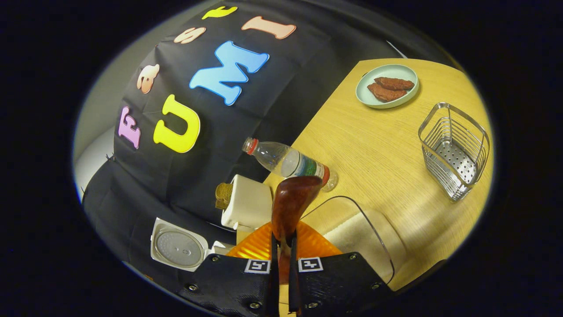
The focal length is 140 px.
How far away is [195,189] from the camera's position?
0.777 m

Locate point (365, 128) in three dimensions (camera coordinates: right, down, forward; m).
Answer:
(0.207, -0.092, 0.301)

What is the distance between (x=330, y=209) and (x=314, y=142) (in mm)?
276

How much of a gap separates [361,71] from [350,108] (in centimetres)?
23.6

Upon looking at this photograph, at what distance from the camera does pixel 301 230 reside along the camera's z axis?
0.112 m

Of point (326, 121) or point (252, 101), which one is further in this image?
point (252, 101)

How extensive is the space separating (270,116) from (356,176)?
0.522 metres

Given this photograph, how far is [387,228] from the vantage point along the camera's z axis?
0.497 feet

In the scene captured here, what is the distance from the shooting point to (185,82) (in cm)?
51.2

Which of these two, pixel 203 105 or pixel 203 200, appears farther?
pixel 203 200

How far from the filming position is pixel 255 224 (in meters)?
0.412

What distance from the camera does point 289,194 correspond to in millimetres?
83

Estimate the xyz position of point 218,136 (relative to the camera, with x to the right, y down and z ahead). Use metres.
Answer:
(-0.332, -0.143, 0.676)

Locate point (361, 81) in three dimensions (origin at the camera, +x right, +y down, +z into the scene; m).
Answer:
(0.241, -0.275, 0.319)

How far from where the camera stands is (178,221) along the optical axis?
27.53 inches

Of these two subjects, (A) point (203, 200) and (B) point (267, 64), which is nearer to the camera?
(B) point (267, 64)

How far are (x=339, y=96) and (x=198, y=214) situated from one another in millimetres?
1174

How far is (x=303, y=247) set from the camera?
87 millimetres

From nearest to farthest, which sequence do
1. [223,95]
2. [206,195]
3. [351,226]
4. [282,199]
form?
[282,199]
[351,226]
[223,95]
[206,195]

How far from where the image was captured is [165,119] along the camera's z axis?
57.0 cm

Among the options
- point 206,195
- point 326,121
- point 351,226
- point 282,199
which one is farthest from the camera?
point 206,195

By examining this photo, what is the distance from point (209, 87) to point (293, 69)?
16.77 inches

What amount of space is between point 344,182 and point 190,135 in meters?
0.754
